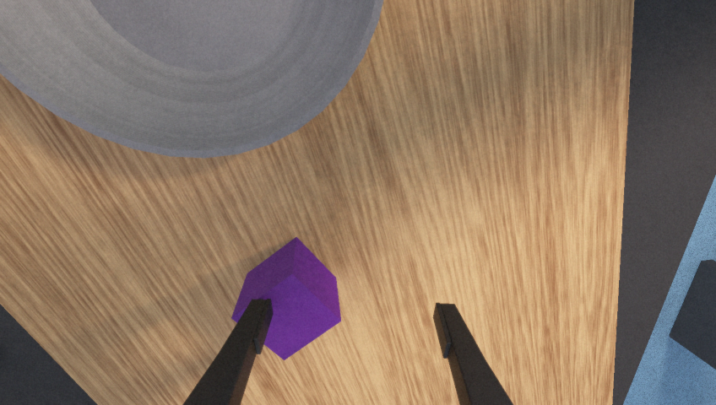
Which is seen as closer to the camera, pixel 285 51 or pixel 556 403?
pixel 285 51

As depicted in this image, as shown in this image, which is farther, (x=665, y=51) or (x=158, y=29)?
(x=665, y=51)

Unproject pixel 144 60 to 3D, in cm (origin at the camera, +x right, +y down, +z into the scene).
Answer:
(-8.6, -5.7, 12.3)

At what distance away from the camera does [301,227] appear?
0.164 meters

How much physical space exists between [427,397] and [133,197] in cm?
23.2

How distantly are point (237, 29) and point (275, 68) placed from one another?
0.069 ft

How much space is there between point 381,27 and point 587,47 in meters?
0.104

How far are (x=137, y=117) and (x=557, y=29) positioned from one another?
0.621 ft

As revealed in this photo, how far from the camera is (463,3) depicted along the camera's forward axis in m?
0.136

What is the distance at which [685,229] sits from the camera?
8.04 inches

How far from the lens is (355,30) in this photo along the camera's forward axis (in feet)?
0.376

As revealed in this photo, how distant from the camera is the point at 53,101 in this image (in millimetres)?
108

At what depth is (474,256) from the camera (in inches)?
7.35

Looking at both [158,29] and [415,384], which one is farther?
[415,384]

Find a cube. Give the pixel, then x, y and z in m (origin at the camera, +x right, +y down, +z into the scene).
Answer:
(292, 297), at (-0.029, 0.043, 0.137)

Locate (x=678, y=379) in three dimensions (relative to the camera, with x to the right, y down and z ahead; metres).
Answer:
(1.374, 0.758, 1.309)

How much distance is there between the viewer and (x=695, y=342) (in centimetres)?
110.5

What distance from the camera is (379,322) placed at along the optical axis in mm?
195
